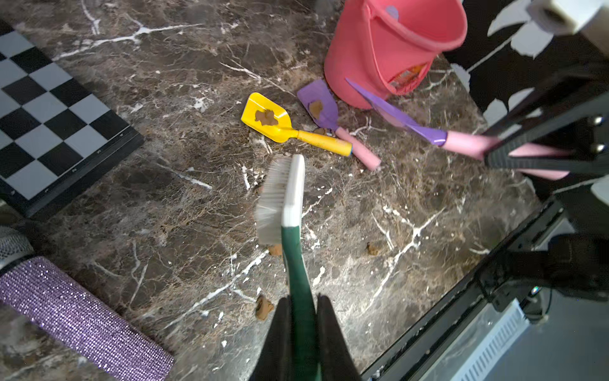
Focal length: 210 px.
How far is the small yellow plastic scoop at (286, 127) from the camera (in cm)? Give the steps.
True size ≈ 16.4 cm
Endpoints: (245, 105), (329, 151)
Apparent size = √((329 - 245)² + (151 - 105)²) = 96 px
Distance from the camera = focal length × true size / apparent size = 210 × 16.4 / 96 = 35.9 cm
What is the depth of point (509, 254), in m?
0.436
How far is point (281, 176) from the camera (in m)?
0.154
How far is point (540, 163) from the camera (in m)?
0.179
